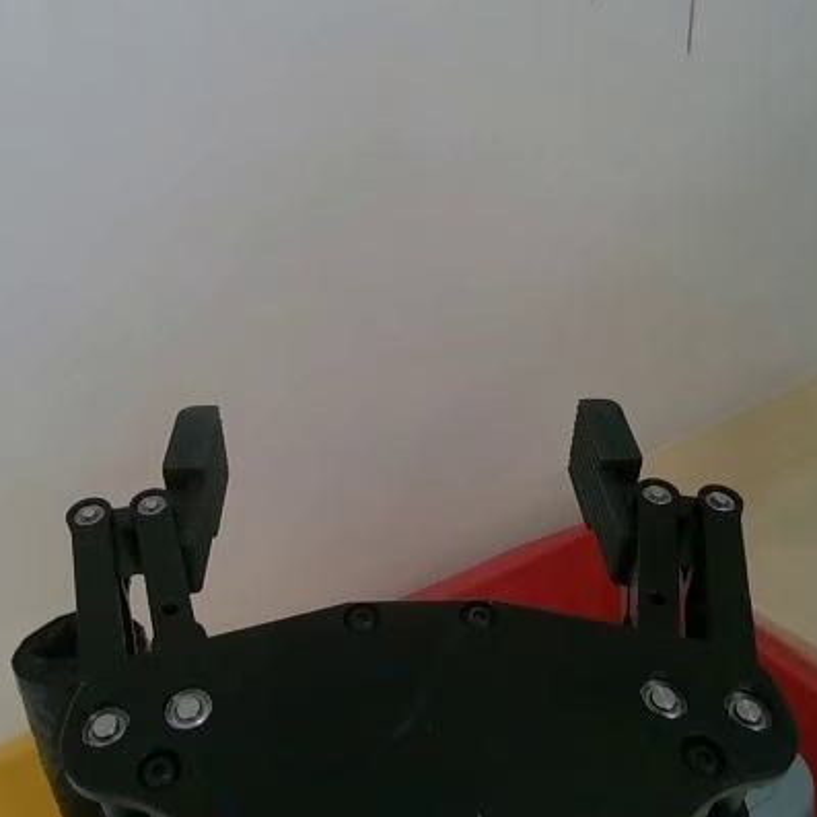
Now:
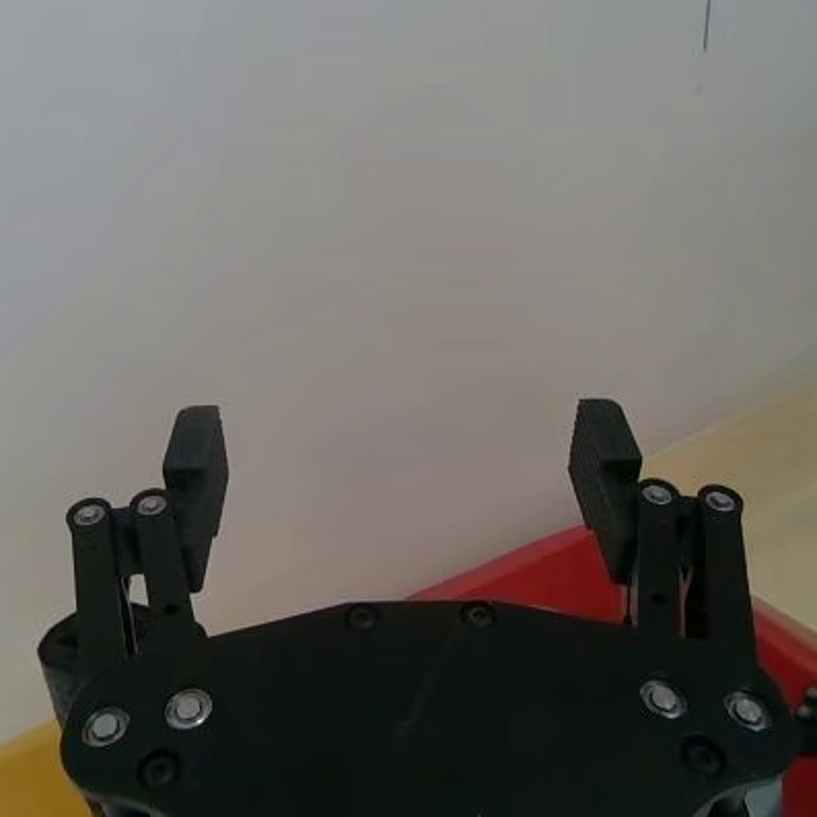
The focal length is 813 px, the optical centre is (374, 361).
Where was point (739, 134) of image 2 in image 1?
[724, 136]
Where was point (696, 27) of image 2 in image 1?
[681, 29]
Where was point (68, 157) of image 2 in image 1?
[45, 156]
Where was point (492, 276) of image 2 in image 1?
[477, 278]
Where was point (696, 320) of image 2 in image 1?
[681, 322]
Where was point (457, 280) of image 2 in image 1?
[442, 282]
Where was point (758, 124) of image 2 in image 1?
[743, 126]
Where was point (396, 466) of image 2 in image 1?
[380, 469]
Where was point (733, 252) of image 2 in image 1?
[718, 254]
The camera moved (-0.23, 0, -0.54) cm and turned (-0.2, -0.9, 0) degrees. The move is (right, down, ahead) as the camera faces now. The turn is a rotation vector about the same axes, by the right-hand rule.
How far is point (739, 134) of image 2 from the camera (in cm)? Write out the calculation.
Same point in image 1: (724, 136)
Lens distortion: small
With the camera's turn undone = (724, 136) rotated by (0.2, 0.9, 0) degrees = (740, 131)
Shift in y = 131 − 134 = -3 px, too small to triangulate
Estimated depth ≈ 56.0 cm
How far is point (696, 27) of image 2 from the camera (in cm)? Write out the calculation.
Same point in image 1: (681, 29)
Lens distortion: small
With the camera's turn undone = (681, 29) rotated by (0.2, 0.9, 0) degrees = (696, 24)
Shift in y = 24 − 27 = -3 px, too small to triangulate
Estimated depth ≈ 51.9 cm
